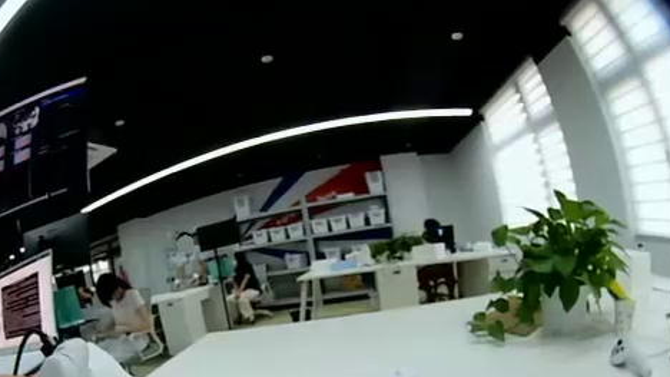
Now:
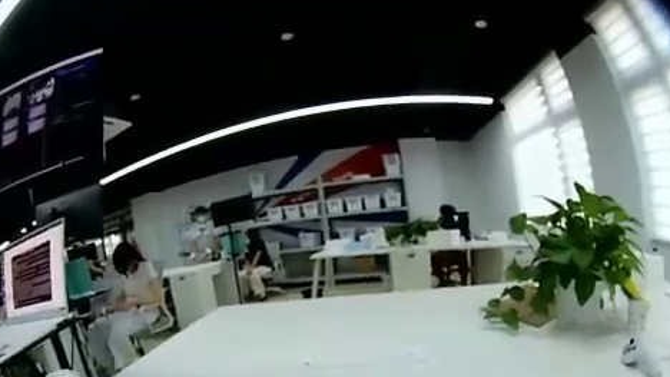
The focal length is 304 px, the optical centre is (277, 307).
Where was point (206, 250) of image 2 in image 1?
[194, 275]
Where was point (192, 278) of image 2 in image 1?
[180, 304]
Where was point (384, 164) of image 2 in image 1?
[367, 181]
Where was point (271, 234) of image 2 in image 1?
[257, 257]
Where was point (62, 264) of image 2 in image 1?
[51, 293]
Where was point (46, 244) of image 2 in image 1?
[35, 275]
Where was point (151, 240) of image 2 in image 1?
[138, 266]
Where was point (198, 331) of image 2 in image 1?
[190, 355]
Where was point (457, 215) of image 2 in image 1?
[441, 229]
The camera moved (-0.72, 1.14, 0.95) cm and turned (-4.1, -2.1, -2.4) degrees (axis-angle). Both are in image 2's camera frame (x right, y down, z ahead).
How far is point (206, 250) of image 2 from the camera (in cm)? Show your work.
Same point in image 1: (194, 275)
Lens distortion: small
Without the rotation = (194, 275) rotated by (4.1, 2.1, 2.4) degrees = (207, 250)
Disparity in x = 207 - 206 = 1 px, too small to triangulate
Depth by eye ≈ 495.4 cm
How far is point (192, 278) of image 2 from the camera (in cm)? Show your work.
Same point in image 1: (180, 304)
Lens distortion: small
Without the rotation = (180, 304) rotated by (4.1, 2.1, 2.4) degrees = (192, 279)
Disparity in y = 279 - 278 = 1 px, too small to triangulate
Depth by eye ≈ 374.8 cm
